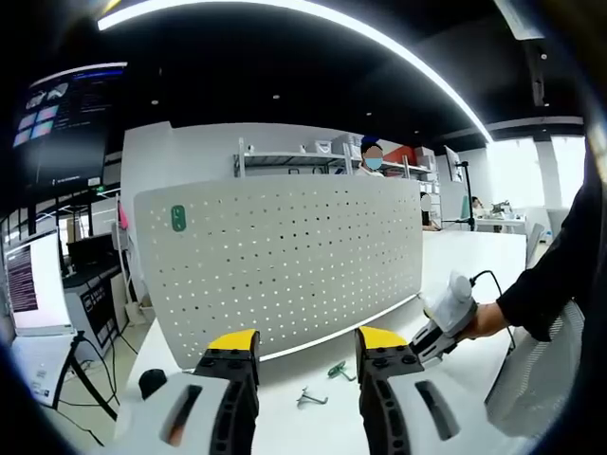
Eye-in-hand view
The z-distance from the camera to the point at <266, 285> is 14 inches.
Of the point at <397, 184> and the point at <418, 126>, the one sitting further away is the point at <418, 126>.
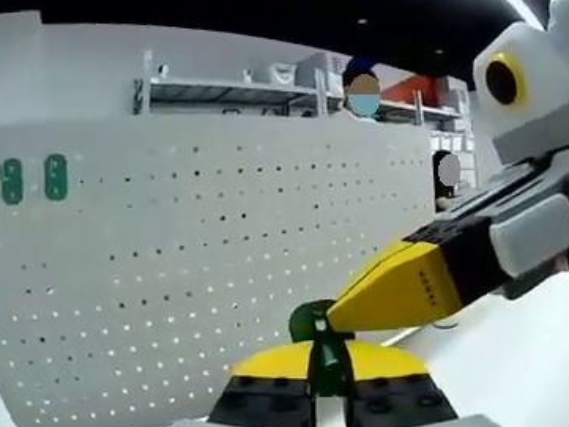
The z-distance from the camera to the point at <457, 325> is 21 inches.
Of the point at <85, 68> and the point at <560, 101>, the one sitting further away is the point at <85, 68>.
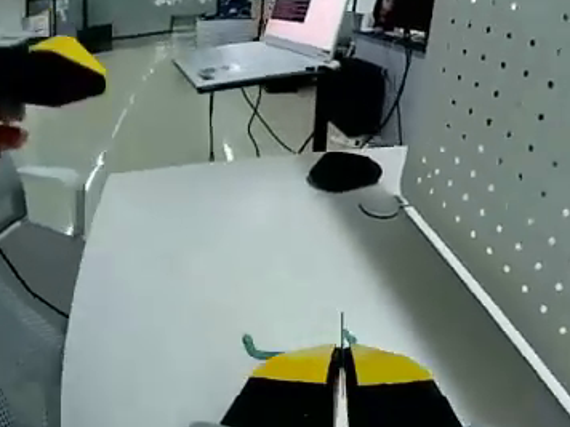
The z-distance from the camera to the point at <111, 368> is 9 inches.
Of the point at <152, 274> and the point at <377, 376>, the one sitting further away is the point at <152, 274>.
